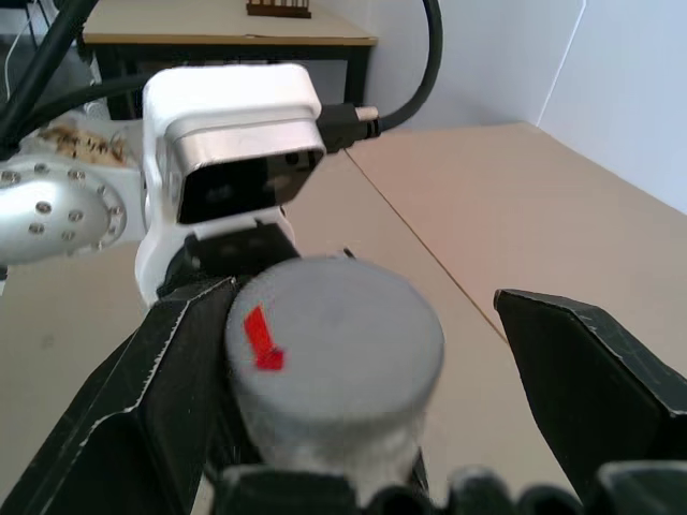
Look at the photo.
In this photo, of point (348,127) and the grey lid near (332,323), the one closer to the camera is the grey lid near (332,323).
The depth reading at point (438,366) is 84 millimetres.
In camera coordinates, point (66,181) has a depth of 174 millimetres.
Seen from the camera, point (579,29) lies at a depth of 678 millimetres.
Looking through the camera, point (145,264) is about 148 millimetres away.
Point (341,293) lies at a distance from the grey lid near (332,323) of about 9 millimetres.
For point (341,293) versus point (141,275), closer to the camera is point (341,293).
